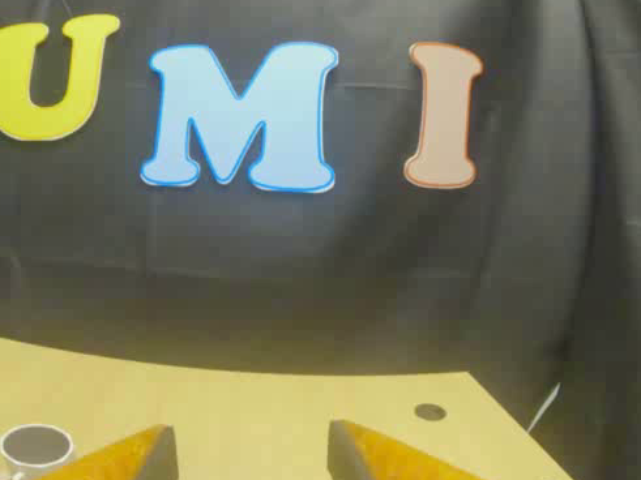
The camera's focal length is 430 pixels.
(1) How long would a straight line from pixel <8, 167> to pixel <350, 193> be? In cm, please. A rough figure will do. Return JSON.
Solution: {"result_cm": 68}
(2) how far pixel <415, 127> from pixel <80, 337>
In cm, please. A rough figure will do. Return JSON.
Solution: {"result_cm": 80}
(3) What is the Euclidean distance between pixel <107, 325> and pixel <107, 127>? In cm, please. A rough figure will do. Return JSON.
Solution: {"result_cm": 44}
(4) How far away does pixel <415, 127> sit from the point where this was shot? In cm, please. A rough figure will do. Return JSON.
Solution: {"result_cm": 74}
(5) What's the distance to pixel <8, 167> from the camera position? In cm, please. A rough figure will do. Return JSON.
Solution: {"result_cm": 66}
(6) Estimate the distance between the camera and pixel <107, 325>. In cm, please. A rough figure will do. Return JSON.
Solution: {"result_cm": 73}
